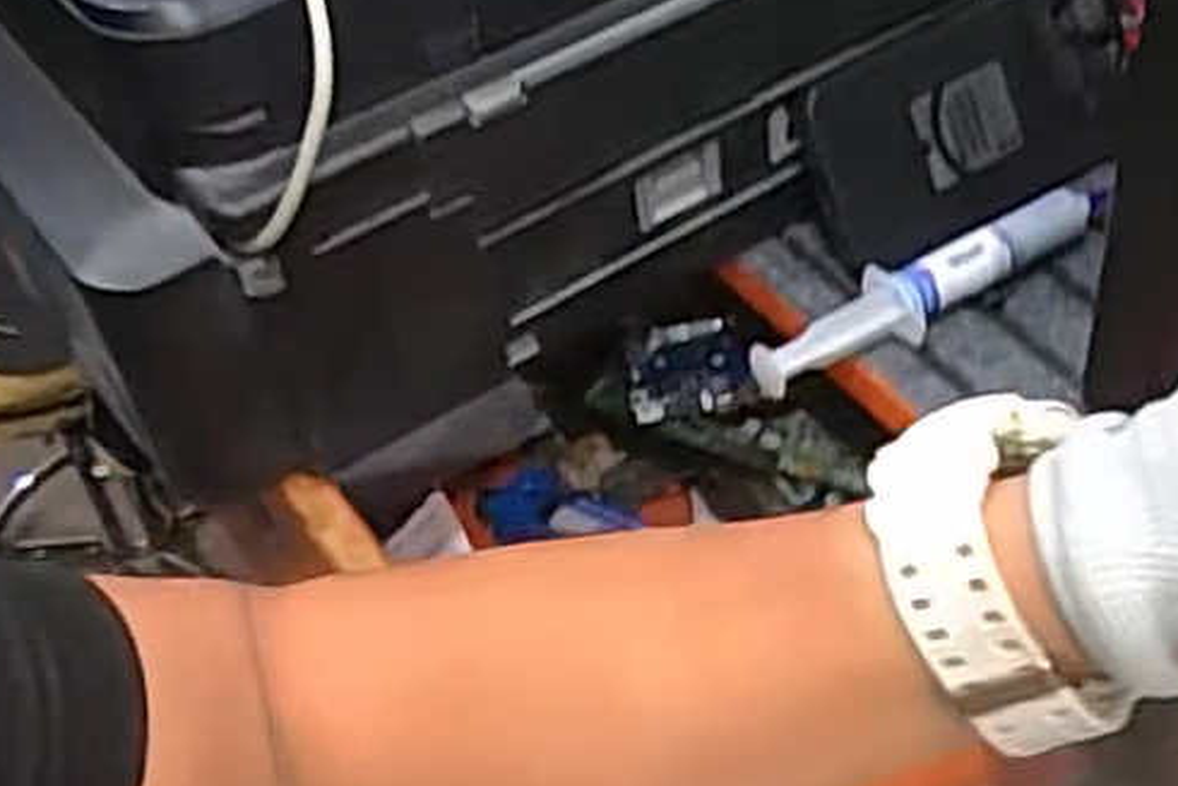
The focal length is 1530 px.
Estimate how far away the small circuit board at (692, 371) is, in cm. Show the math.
Edge pixels: (624, 371), (753, 371)
Real span ≈ 5.8 cm
Span in pixels = 753 − 624 = 129 px
Depth = focal length × real span ÷ span in pixels = 1530 × 5.8 ÷ 129 = 68.8 cm
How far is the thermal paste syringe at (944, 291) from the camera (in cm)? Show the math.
Edge pixels: (749, 367), (1100, 213)
Real span ≈ 14.6 cm
Span in pixels = √((1100 − 749)² + (367 − 213)²) = 383 px
Depth = focal length × real span ÷ span in pixels = 1530 × 14.6 ÷ 383 = 58.3 cm
